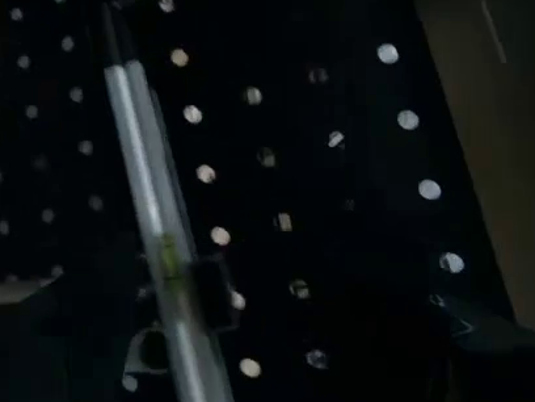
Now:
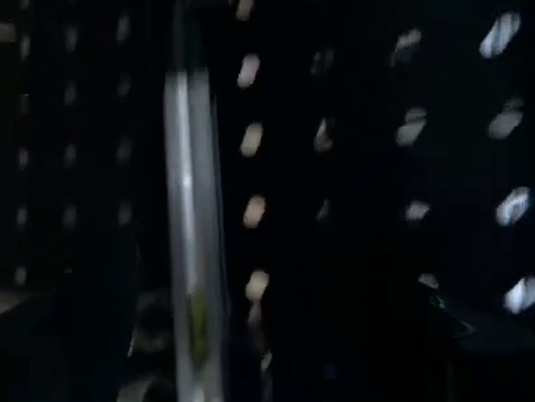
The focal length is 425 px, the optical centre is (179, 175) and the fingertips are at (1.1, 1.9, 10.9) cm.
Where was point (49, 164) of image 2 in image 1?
[22, 177]
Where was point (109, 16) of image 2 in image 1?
[55, 41]
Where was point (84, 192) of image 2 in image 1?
[58, 194]
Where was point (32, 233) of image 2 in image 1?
[15, 238]
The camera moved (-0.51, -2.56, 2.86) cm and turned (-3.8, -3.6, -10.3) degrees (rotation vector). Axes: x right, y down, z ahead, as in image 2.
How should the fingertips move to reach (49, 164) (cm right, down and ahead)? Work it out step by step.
In image 1: (22, 177)
Lens distortion: small
Without the rotation = (22, 177) rotated by (3.8, 3.6, 10.3) degrees = (56, 124)
Shift in y = 124 − 164 = -40 px
Pixels from centre = 124 − 175 = -51 px
Depth = (focal length × move down − pixels from centre × move ahead) / shift = (425 × (-2.56) − (-51) × 2.86) / (-40) = (-1088 − (-145.86)) / (-40) = -942.14 / (-40) = 23.6 cm
Right of the camera = (x − centre x) × depth / focal length = (49 − 179) × 23.6 / 425 = -7.2 cm
Down from the camera = (y − centre y) × depth / focal length = (164 − 175) × 23.6 / 425 = -0.6 cm
Offset = (right, down, depth) − fingertips = (-7.2, -0.6, 23.6) − (1.1, 1.9, 10.9) = (-8.3, -2.5, 12.7) cm
Between the fingers? no
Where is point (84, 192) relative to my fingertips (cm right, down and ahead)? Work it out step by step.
In image 1: (58, 194)
Lens distortion: small
Without the rotation = (58, 194) rotated by (3.8, 3.6, 10.3) degrees = (87, 147)
Shift in y = 147 − 192 = -45 px
Pixels from centre = 147 − 175 = -28 px
Depth = (focal length × move down − pixels from centre × move ahead) / shift = (425 × (-2.56) − (-28) × 2.86) / (-45) = (-1088 − (-80.08)) / (-45) = -1007.92 / (-45) = 22.4 cm
Right of the camera = (x − centre x) × depth / focal length = (84 − 179) × 22.4 / 425 = -5.0 cm
Down from the camera = (y − centre y) × depth / focal length = (192 − 175) × 22.4 / 425 = 0.9 cm
Offset = (right, down, depth) − fingertips = (-5.0, 0.9, 22.4) − (1.1, 1.9, 10.9) = (-6.1, -1.0, 11.5) cm
Between the fingers? no
